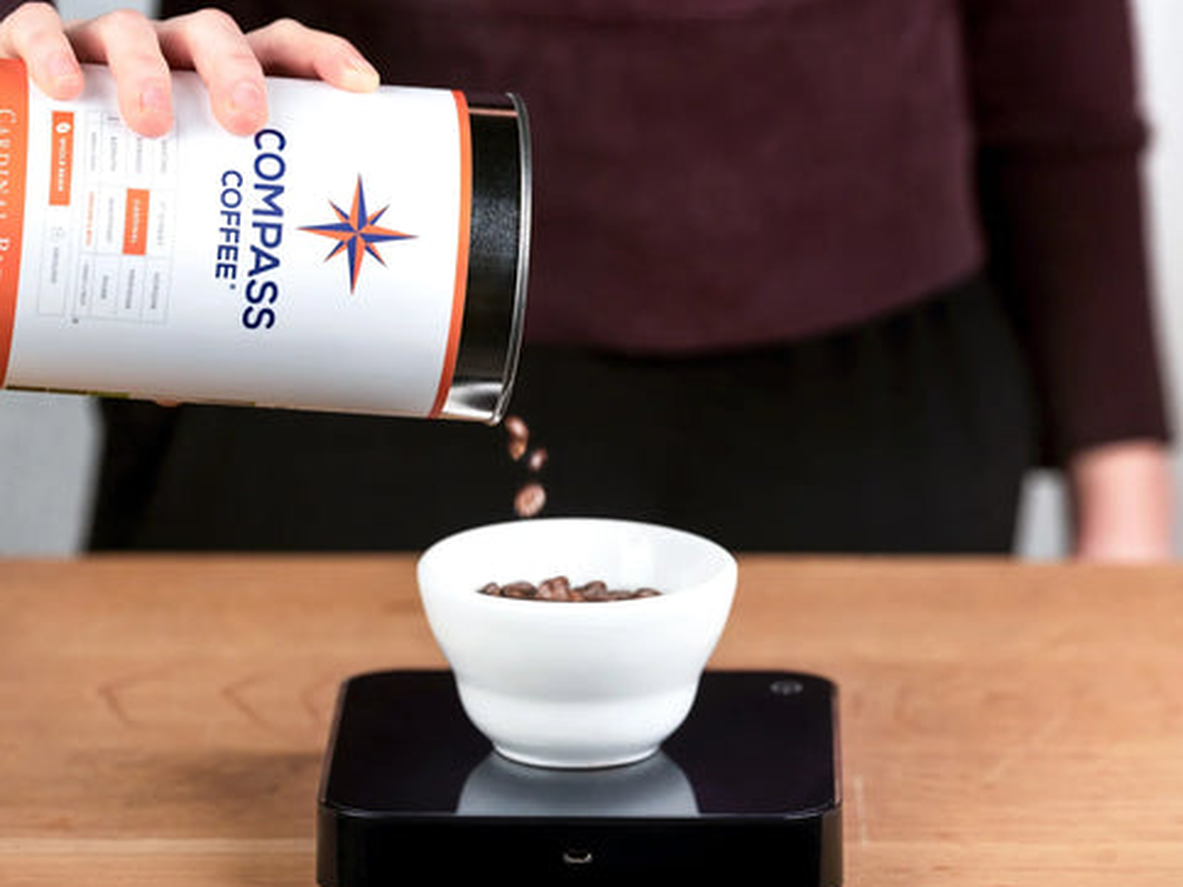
Query: What's the z-distance of the cylindrical coffee can at (221, 246) from the camera?
[A] 183.5 centimetres
[B] 91.1 centimetres
[C] 369.4 centimetres
Result: B
Query: What's the z-distance of the white ceramic bowl at (576, 643) from the camera?
[A] 59.4 centimetres
[B] 95.2 centimetres
Result: B
Query: What's the z-distance of the digital kitchen scale at (593, 819) from the camera?
[A] 43.3 centimetres
[B] 95.2 centimetres
Result: B
Query: What's the z-distance of the surface at (1032, 616) from the camera?
[A] 124.8 centimetres
[B] 61.4 centimetres
Result: A
Query: What's the z-distance of the pile of coffee beans at (567, 591) from the camera?
[A] 101.0 centimetres
[B] 47.4 centimetres
[C] 22.2 centimetres
Result: A
